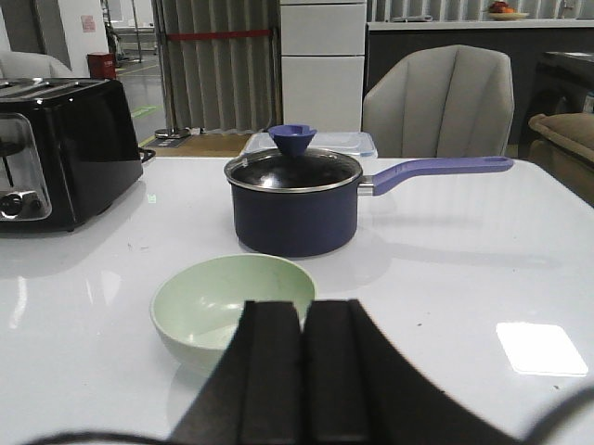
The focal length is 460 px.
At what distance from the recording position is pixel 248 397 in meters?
0.078

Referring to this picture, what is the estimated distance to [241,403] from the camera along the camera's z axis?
0.251 feet

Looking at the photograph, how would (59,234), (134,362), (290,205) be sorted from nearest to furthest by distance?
(134,362), (290,205), (59,234)

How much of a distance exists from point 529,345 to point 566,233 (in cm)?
26.0

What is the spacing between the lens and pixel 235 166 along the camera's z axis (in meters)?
0.575

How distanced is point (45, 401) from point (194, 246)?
0.855ft

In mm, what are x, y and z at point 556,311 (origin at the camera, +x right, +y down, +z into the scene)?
(253, 97, 446)

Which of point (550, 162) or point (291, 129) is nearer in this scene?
point (291, 129)

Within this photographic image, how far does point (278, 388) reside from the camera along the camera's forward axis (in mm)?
80

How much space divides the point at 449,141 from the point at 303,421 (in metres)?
1.548

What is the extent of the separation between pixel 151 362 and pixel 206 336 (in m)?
0.052

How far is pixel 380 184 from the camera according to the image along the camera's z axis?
566 mm

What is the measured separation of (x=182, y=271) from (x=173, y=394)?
0.108 meters

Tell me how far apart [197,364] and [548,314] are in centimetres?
33.2

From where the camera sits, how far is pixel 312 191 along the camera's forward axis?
0.513m

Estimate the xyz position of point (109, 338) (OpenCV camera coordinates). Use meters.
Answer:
(-0.169, 0.116, 0.420)

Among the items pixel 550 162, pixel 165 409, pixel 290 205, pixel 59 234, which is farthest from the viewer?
pixel 550 162

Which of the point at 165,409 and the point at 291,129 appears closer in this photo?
the point at 165,409

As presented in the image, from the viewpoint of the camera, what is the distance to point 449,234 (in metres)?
0.601

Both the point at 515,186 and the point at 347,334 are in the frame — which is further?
the point at 515,186

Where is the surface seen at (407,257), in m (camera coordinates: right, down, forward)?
(0.137, 0.055, 0.549)

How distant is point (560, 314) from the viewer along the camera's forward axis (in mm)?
441

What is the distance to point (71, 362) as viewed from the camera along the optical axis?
39.3 cm
